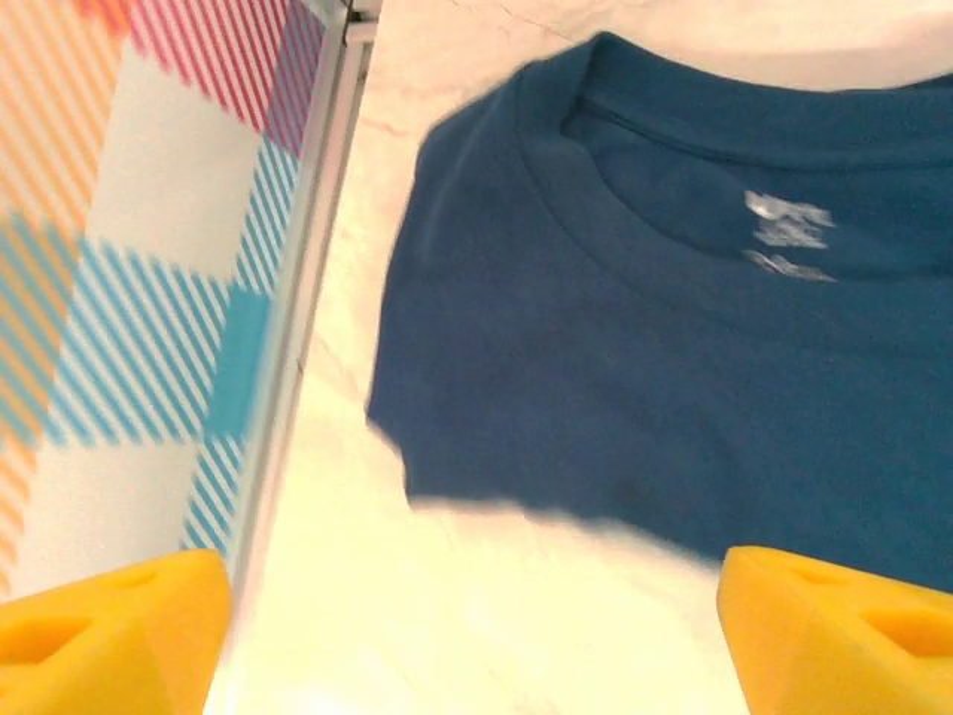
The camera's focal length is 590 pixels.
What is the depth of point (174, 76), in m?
0.27
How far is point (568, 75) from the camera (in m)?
0.21
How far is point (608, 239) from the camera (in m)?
0.20
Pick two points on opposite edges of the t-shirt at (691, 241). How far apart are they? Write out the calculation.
Actual size ≈ 15.7 cm
Opposite edges: (656, 533), (712, 75)
Size in pixels = √((712 − 656)² + (533 − 75)²) = 461 px
